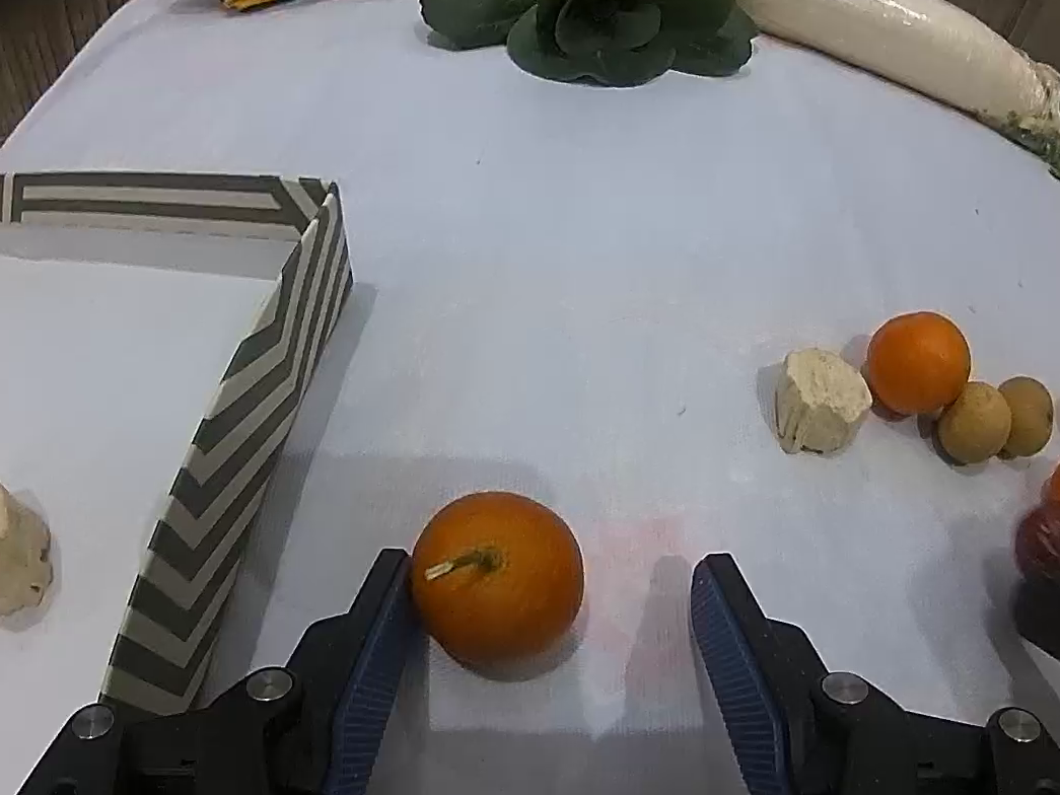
The distance of the orange near (496, 579) from the striped tray near (197, 547) is about 5.5 cm.
A grasp on the orange near (496, 579) requires a jaw opening of about 3.0 cm.
The camera is separated from the striped tray by 9.7 cm.
